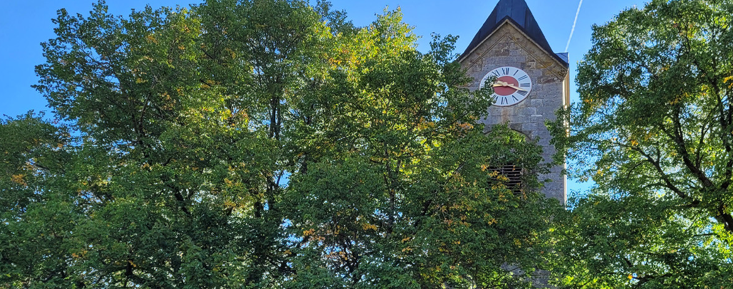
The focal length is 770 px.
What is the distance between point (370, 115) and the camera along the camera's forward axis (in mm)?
17710

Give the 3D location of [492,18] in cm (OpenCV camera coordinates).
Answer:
(475, -473, 2866)

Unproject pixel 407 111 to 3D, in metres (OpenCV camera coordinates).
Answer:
(0.98, -0.77, 18.15)

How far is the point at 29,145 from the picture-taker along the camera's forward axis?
19.4 m

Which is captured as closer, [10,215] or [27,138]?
[10,215]

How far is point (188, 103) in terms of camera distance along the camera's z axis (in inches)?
674

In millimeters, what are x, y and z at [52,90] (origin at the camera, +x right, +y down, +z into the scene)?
(-7752, -1325, 19707)

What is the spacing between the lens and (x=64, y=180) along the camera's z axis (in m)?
17.2

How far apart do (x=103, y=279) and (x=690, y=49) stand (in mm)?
13677

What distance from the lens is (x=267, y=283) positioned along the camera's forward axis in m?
15.7

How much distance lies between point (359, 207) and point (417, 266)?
1686 mm

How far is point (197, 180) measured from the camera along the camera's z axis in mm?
16427

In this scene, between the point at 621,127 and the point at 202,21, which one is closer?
the point at 621,127

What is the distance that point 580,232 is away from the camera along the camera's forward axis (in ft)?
53.7

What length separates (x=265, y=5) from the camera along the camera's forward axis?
787 inches

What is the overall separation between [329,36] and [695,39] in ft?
30.1

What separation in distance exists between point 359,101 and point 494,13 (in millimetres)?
12825

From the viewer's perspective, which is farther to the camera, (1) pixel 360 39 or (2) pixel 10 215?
(1) pixel 360 39

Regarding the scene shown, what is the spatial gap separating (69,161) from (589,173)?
1253 cm

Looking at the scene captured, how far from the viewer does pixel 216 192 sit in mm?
16992

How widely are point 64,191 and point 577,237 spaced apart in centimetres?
1133
